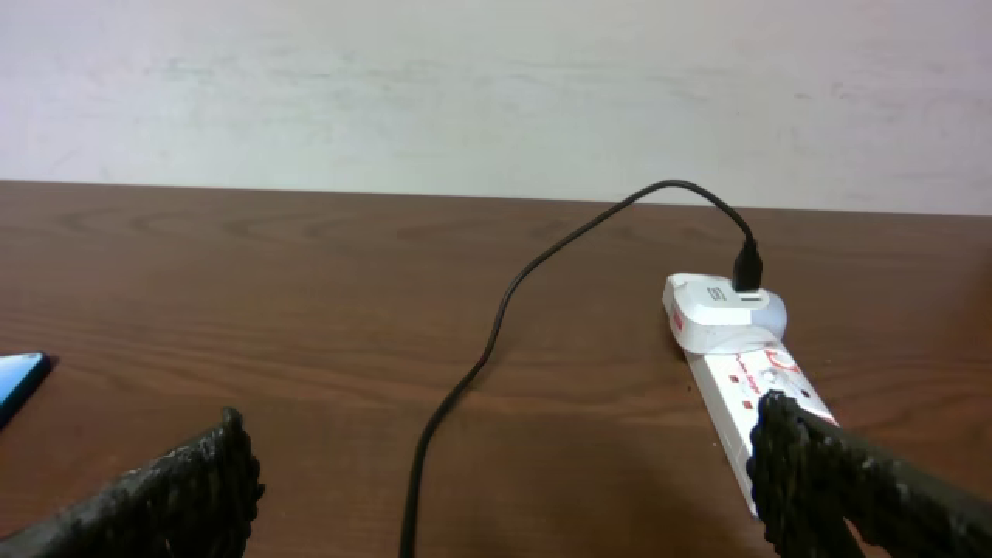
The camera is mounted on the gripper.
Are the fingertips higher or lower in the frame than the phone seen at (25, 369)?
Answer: lower
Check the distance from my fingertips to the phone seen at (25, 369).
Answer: roughly 39.7 cm
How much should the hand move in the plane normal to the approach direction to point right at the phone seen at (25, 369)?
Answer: left: 31.6 cm; down: 12.6 cm
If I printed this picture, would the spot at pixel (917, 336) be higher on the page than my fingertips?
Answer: yes
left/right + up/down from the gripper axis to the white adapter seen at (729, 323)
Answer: right: 15.0 cm; down: 8.8 cm
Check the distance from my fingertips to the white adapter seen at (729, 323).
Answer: roughly 27.0 cm
